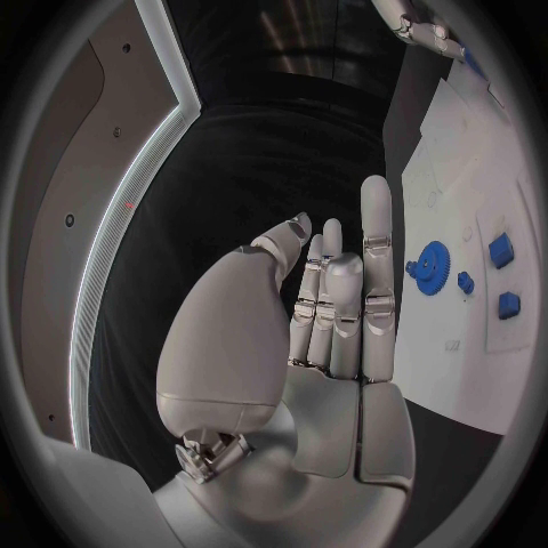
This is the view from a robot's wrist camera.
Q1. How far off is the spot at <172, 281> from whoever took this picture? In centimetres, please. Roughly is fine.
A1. 69 cm.

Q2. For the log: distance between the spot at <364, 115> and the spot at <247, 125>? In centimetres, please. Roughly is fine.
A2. 83 cm.

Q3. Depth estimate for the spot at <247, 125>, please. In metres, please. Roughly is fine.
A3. 0.90 m.

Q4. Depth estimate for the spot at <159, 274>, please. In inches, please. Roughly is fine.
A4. 29 in.

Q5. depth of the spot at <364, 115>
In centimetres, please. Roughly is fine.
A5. 75 cm.

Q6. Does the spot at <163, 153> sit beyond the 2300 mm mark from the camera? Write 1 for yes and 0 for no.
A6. 0

